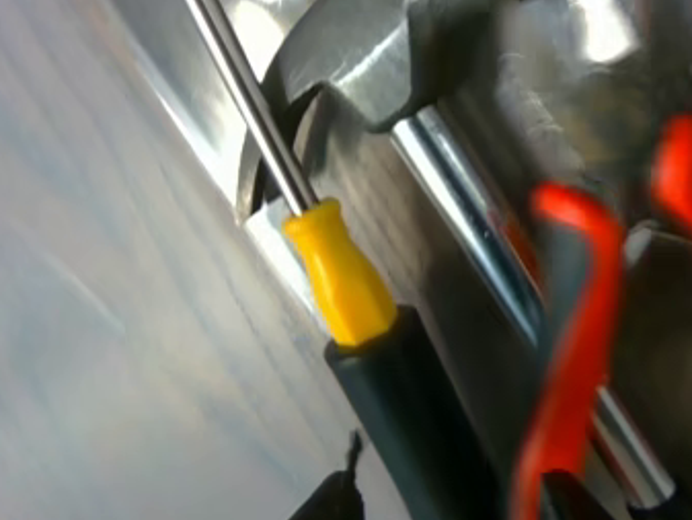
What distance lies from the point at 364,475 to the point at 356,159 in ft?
0.25

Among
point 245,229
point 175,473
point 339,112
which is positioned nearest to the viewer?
point 339,112

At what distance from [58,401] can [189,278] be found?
2.65 inches

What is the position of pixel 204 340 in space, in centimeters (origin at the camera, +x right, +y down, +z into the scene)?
(-3.3, 1.9, 16.4)

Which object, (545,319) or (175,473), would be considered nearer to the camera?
(545,319)

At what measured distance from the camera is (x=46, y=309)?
0.604 ft

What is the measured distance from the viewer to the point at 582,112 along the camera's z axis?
0.352 ft

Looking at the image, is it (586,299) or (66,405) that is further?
(66,405)

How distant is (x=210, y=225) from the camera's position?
0.15 m

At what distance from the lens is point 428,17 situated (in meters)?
0.09

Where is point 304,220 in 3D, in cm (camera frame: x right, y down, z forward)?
(-0.6, -0.6, 11.0)

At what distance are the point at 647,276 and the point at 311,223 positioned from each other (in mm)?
59

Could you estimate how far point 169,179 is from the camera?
0.15m

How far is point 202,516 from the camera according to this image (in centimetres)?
18.9

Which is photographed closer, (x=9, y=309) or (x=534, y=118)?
(x=534, y=118)

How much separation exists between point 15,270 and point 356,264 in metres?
0.11

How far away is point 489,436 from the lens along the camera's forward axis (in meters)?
0.14

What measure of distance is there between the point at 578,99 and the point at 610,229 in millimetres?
22

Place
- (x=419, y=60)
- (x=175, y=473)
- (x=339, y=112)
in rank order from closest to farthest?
(x=419, y=60)
(x=339, y=112)
(x=175, y=473)

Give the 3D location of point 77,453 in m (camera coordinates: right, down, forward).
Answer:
(-0.075, 0.055, 0.201)

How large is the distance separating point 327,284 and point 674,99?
0.207ft

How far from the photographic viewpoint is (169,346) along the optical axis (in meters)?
0.17

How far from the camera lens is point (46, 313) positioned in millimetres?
184
